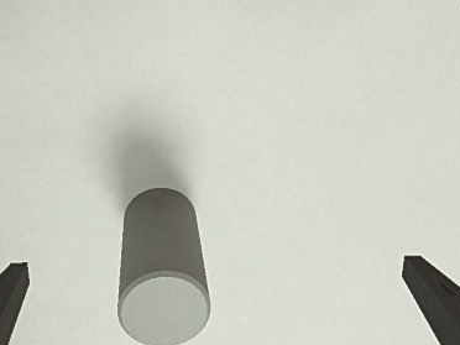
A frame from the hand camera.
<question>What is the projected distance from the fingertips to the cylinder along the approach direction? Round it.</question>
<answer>3 cm or so.</answer>
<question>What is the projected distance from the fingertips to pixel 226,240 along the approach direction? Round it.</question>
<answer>9 cm or so.</answer>
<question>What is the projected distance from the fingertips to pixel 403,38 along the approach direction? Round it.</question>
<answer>9 cm or so.</answer>
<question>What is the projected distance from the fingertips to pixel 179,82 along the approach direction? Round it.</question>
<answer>9 cm or so.</answer>
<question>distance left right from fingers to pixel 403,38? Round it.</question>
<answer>Something like 8 cm to the right.</answer>
